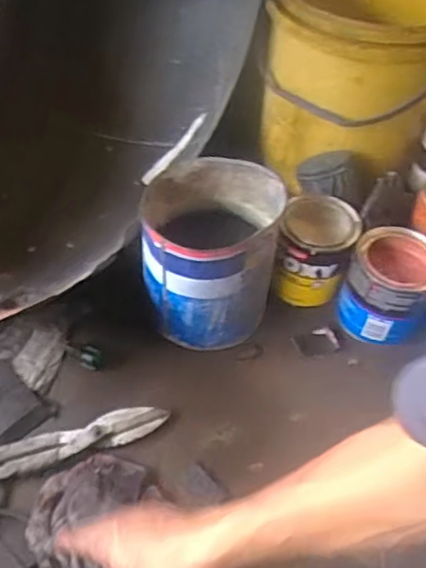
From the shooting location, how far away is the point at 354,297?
817 mm

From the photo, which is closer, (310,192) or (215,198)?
(215,198)

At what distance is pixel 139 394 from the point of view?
76.2 centimetres

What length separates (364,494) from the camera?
1.391 feet

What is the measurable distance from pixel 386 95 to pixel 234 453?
1.700 ft

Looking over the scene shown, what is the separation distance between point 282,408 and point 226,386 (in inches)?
2.78

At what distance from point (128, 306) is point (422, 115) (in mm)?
489

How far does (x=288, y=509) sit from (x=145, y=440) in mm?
312

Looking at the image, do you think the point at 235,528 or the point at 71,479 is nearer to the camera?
the point at 235,528

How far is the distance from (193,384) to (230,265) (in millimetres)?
174

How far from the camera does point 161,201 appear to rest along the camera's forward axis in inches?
30.83

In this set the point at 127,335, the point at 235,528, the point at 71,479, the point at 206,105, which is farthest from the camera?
the point at 206,105

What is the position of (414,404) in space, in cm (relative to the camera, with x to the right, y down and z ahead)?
(9.9, 6.1, 33.6)

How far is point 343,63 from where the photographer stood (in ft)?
2.66

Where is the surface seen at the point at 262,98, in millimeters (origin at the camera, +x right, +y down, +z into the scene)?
(70, -281, 932)

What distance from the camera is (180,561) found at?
0.47 metres

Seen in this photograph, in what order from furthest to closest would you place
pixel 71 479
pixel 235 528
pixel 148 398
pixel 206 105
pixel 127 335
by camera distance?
pixel 206 105
pixel 127 335
pixel 148 398
pixel 71 479
pixel 235 528

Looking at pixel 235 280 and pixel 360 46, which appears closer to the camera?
pixel 235 280

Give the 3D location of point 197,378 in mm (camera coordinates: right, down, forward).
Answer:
(-24, 120, 785)

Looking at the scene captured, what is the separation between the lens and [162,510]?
1.739ft

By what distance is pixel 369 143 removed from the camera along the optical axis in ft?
3.05

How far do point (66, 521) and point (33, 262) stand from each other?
38.1 cm

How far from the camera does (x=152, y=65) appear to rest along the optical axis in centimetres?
97.2
